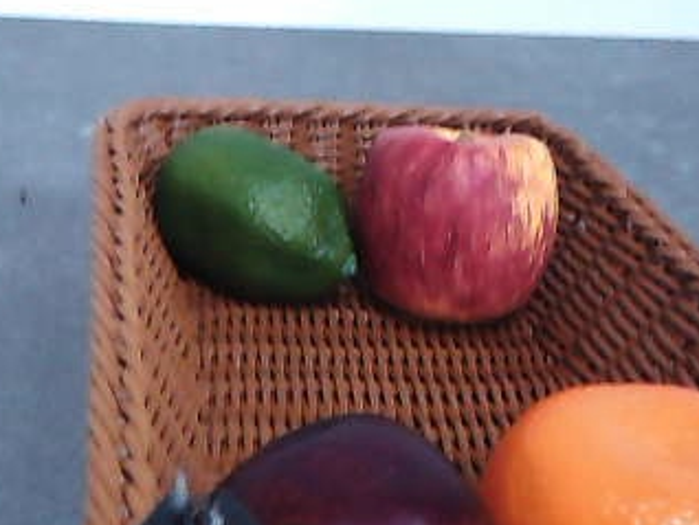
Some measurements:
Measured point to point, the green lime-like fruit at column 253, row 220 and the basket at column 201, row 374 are 58 millimetres apart.
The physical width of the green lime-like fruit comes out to 80 millimetres.
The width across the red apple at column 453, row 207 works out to 68 millimetres.
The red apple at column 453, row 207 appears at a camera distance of 336 millimetres.
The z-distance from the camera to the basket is 339 millimetres.
